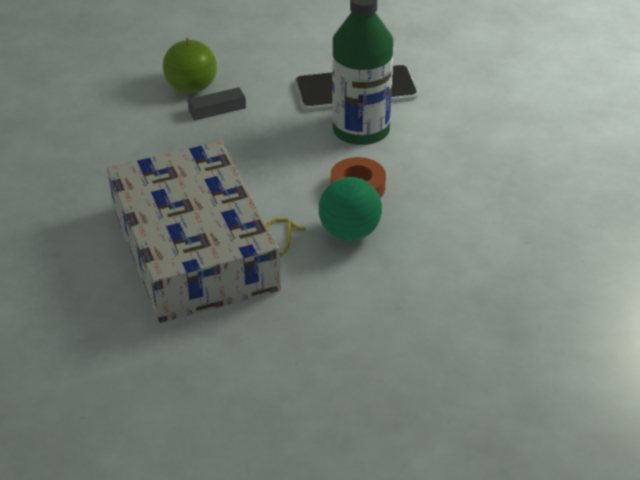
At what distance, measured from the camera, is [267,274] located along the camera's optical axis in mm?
1211

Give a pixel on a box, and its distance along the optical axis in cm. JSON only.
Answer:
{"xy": [193, 231], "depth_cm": 121.4}

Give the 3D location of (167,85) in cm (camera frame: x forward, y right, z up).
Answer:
(150.4, -18.8, 19.0)

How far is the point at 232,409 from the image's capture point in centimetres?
111.7

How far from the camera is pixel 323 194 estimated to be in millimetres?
1264

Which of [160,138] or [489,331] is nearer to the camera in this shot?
[489,331]

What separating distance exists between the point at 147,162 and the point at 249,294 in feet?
0.634

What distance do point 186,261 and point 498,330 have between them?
310mm

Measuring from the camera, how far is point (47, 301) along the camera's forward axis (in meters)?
1.224

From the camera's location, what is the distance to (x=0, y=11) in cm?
163.6

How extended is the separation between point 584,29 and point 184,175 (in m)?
0.614

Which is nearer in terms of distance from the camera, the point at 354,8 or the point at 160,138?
the point at 354,8

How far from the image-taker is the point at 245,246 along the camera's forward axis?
1.197 metres

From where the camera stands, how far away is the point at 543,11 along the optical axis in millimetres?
1626

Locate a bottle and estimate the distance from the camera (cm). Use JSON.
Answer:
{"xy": [362, 76], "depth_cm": 134.8}

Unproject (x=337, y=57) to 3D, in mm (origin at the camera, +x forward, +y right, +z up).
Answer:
(1350, 19, 202)

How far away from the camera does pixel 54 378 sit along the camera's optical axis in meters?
1.147

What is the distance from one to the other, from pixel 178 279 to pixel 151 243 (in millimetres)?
55

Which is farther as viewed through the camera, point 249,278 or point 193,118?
point 193,118
